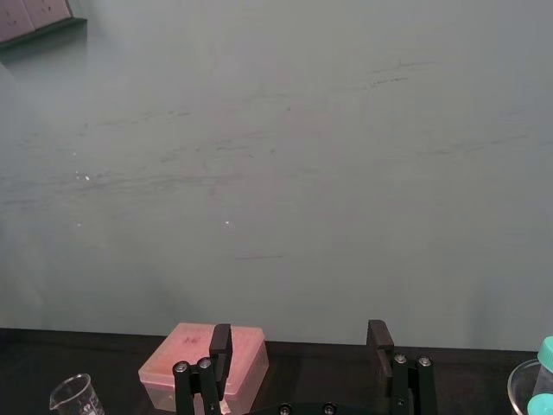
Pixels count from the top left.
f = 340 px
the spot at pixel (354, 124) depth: 57 cm
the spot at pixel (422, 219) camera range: 61 cm
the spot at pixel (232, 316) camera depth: 82 cm
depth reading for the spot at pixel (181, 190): 72 cm
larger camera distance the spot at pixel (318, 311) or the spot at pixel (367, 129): The spot at pixel (318, 311)
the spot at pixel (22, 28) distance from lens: 62 cm
